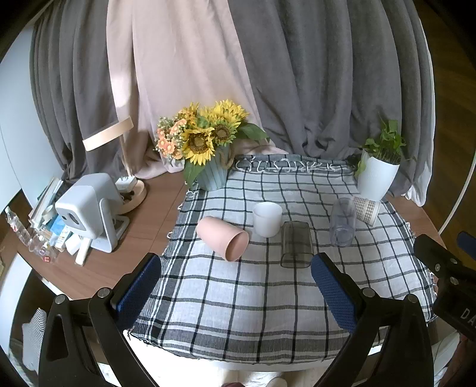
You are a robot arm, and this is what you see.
Query: width of the white cup at 267,219? Write 'unknown' for anything that's not in the picture.
Result: About 0.066 metres.
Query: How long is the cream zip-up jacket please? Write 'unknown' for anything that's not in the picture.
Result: unknown
